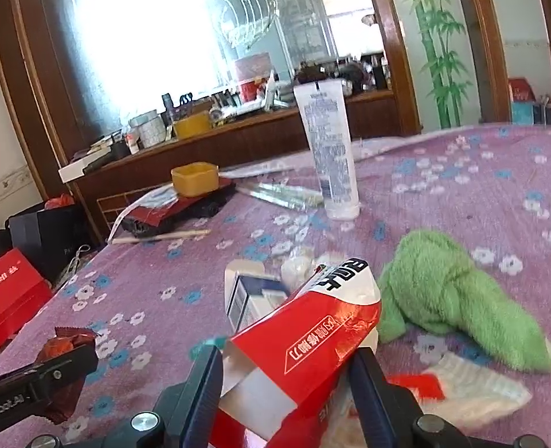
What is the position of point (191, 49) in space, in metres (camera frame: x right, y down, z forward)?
(-0.297, -0.627, 1.124)

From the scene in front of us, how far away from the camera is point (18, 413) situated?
0.112 meters

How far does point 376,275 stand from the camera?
29.3 centimetres

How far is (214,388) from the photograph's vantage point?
9.0cm

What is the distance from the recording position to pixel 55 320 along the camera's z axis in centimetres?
36.7

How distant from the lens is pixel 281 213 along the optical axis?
477mm

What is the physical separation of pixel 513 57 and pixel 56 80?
13.973 feet

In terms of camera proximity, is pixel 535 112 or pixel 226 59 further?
pixel 535 112

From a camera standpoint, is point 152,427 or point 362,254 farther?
point 362,254

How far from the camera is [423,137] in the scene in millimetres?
609

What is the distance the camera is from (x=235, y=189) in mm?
625

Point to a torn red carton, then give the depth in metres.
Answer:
(302, 355), 0.101 metres

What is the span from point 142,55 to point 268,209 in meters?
1.059

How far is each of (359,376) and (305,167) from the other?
1.742ft

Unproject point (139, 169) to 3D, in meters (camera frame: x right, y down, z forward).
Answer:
(-0.432, -0.181, 1.060)

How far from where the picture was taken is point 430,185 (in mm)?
439

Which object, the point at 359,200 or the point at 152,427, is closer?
the point at 152,427

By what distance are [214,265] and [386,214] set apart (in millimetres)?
204
